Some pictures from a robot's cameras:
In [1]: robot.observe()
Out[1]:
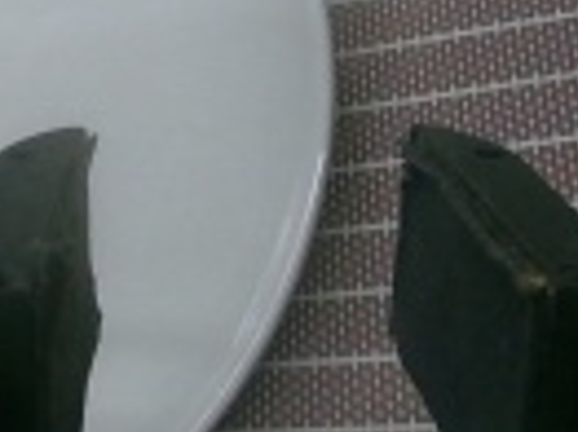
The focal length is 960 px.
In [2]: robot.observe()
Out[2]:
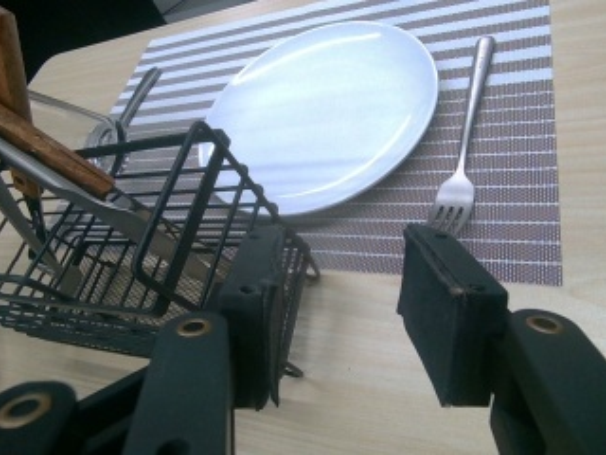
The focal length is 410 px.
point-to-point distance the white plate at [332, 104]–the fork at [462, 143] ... 114 millimeters
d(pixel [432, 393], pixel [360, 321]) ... 56 millimeters
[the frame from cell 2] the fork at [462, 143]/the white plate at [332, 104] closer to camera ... the fork
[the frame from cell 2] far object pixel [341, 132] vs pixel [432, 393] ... pixel [341, 132]
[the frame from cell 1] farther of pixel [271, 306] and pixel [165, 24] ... pixel [165, 24]
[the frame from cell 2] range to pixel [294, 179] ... 314 millimeters
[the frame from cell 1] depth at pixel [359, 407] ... 186 millimeters
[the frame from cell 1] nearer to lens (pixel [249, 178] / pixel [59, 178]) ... pixel [59, 178]
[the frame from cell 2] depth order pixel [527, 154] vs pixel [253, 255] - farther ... pixel [527, 154]
